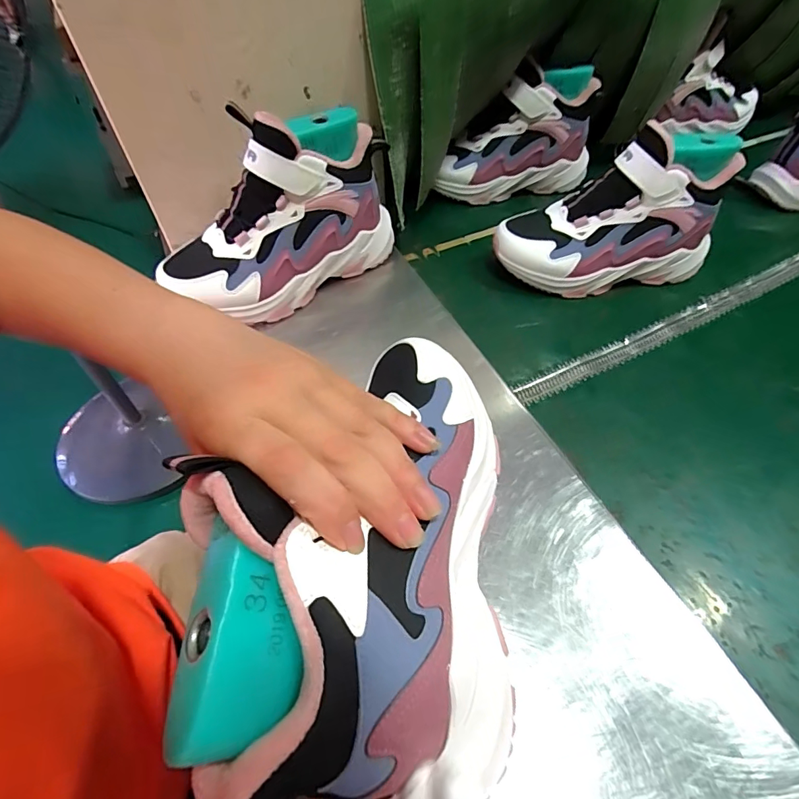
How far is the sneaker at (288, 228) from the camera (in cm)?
42.0
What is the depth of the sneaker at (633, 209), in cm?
47.1
